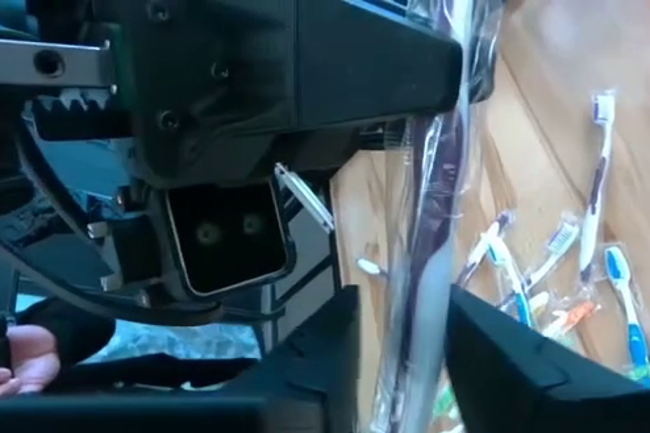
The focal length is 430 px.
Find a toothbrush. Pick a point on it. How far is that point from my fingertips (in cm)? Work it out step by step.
Where the fingertips would meet: pixel (408, 306), depth ≈ 10.9 cm
Toothbrush: pixel (604, 99), depth ≈ 40.7 cm
Ahead = object depth - fingertip depth = 40.7 - 10.9 = 29.8 cm
Right of the fingertips ≈ 21.7 cm
Down from the fingertips ≈ -14.6 cm
Straight-line distance = √(ahead² + right² + down²) = √(29.8² + 21.7² + (-14.6)²) = 39.6 cm
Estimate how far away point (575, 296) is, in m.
0.38
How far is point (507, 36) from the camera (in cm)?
54.0
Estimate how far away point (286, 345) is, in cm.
7.2
